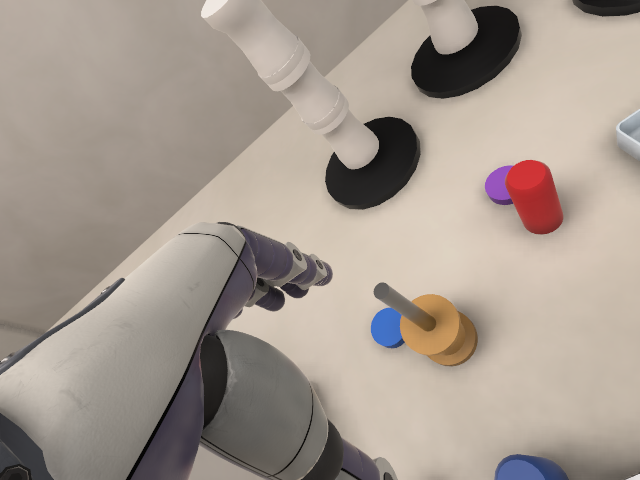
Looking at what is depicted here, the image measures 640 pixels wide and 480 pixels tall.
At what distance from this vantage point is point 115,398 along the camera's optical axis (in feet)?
0.23

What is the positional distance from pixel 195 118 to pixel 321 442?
5.995 feet

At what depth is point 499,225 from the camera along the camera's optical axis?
19.80 inches

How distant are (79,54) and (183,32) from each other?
386mm

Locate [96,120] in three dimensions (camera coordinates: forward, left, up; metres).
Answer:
(1.622, 0.930, 0.497)

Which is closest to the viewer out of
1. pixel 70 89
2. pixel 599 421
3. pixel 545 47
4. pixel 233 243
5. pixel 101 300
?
pixel 101 300

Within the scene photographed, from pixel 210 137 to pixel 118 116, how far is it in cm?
38.6

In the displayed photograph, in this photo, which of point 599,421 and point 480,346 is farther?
point 480,346

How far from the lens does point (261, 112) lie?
1.82 m

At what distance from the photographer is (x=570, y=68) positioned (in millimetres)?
538

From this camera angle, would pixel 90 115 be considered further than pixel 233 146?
No

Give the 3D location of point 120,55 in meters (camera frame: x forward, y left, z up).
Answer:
(1.482, 0.759, 0.702)

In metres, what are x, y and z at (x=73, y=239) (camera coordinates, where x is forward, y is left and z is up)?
(1.997, 1.263, 0.003)

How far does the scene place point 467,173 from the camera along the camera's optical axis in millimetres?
564

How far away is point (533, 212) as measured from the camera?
0.43 meters

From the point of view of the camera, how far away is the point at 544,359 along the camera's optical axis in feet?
1.35

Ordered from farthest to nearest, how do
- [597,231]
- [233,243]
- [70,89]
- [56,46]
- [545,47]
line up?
[70,89] → [56,46] → [545,47] → [597,231] → [233,243]

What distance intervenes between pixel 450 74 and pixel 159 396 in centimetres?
68.6

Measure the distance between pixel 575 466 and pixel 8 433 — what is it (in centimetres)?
45.4

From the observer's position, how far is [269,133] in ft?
3.05

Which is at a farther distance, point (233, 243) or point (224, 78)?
point (224, 78)

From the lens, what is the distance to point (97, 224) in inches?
77.84
